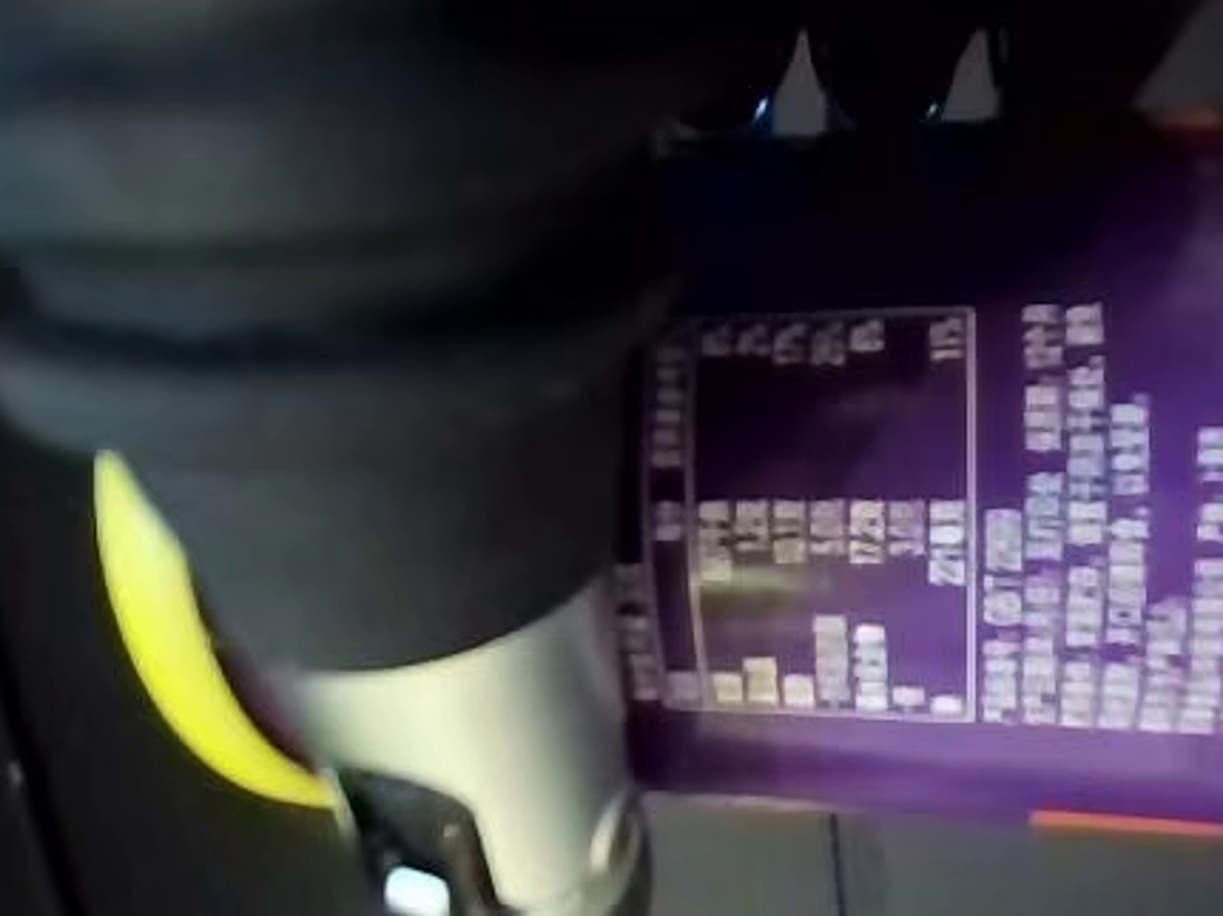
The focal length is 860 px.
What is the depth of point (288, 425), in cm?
5.2
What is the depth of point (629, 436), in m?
0.078
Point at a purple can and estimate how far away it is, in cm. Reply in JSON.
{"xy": [1187, 482], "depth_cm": 6.9}
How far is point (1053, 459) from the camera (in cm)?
7.0
